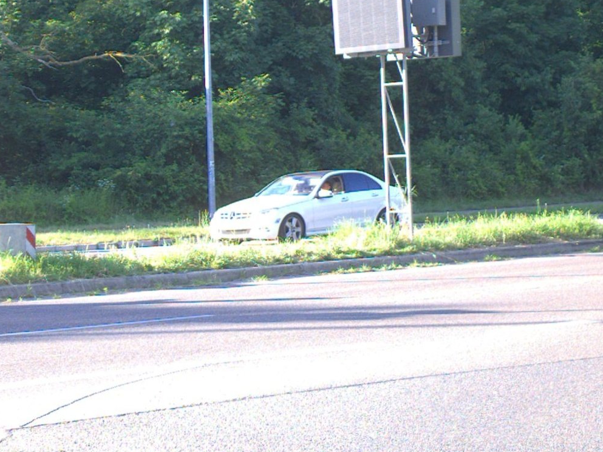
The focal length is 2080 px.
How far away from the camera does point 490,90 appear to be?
6645cm

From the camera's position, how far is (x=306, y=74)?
58.7 m

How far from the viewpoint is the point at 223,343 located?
1668cm

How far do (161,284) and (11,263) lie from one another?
1.82m

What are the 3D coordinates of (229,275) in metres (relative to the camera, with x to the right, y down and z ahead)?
(-0.86, 0.58, 24.83)

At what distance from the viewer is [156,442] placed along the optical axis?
1089 cm

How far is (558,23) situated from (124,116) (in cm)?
1696

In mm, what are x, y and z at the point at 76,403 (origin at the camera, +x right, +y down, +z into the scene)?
(-1350, 1063, 12488)

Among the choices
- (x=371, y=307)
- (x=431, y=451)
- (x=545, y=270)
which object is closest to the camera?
(x=431, y=451)

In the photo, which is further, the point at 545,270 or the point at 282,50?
the point at 282,50

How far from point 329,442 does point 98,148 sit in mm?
45387

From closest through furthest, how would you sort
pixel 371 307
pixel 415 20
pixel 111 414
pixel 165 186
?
pixel 111 414, pixel 371 307, pixel 415 20, pixel 165 186

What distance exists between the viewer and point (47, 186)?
51.9m

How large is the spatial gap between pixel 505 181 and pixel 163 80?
11.7 m

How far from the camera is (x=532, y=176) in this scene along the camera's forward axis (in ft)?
207

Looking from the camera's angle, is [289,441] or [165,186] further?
[165,186]

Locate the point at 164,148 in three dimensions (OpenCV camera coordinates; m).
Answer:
(-3.59, -2.03, 54.53)

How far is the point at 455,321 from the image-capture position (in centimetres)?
1887

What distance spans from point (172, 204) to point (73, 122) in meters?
4.47

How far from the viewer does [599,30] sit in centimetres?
6967

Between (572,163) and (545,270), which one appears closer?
(545,270)

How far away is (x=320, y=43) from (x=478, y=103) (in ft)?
27.2

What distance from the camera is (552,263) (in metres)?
27.3
